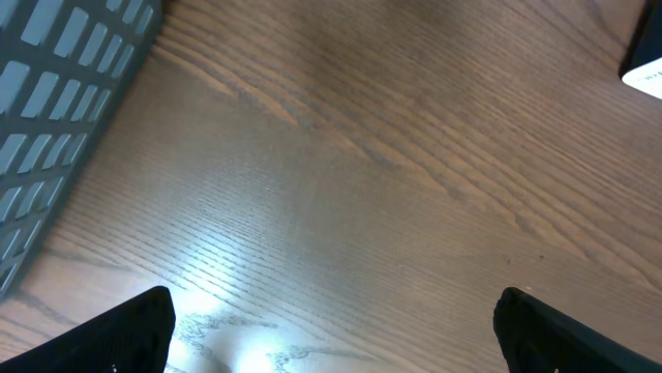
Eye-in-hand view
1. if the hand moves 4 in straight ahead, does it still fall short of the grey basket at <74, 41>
Yes.
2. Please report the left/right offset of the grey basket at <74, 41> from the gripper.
Left by 141 mm.
